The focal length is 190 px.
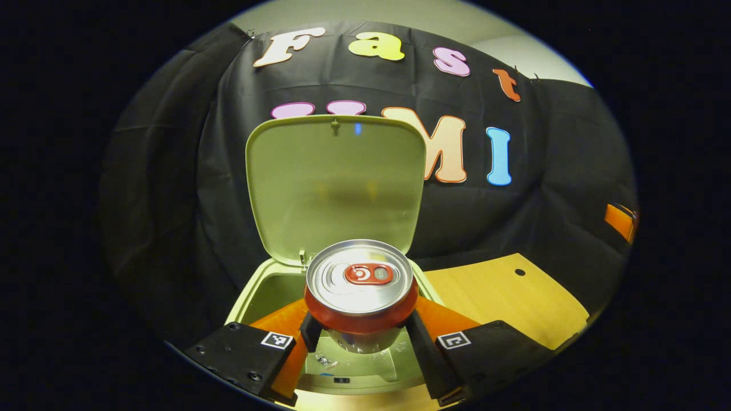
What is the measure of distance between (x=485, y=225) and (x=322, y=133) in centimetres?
81.1

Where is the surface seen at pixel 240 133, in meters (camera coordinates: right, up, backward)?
(-0.436, 0.294, -0.461)

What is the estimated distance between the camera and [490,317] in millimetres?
320

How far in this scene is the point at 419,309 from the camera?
0.325 feet

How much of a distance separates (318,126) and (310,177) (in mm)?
57

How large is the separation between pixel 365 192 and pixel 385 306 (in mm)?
127

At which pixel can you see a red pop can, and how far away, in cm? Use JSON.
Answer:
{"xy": [360, 297], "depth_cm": 8.3}

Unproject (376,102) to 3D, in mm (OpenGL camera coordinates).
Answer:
(34, 387, -486)

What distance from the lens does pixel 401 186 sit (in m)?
0.181

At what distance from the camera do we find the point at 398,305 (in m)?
0.086

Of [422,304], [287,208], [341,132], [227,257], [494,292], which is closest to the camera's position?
[422,304]

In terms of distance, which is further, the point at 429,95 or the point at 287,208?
the point at 429,95

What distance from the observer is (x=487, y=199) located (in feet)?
2.062

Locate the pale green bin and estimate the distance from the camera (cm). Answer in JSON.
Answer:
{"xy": [251, 297], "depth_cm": 13.6}

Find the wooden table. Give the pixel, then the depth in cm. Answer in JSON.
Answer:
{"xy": [502, 297], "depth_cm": 38.1}

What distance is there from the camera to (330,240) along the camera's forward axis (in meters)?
0.201

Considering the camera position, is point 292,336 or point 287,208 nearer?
point 292,336

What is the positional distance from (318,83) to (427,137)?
424 mm

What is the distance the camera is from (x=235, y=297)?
60.4cm

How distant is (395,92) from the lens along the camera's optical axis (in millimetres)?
482
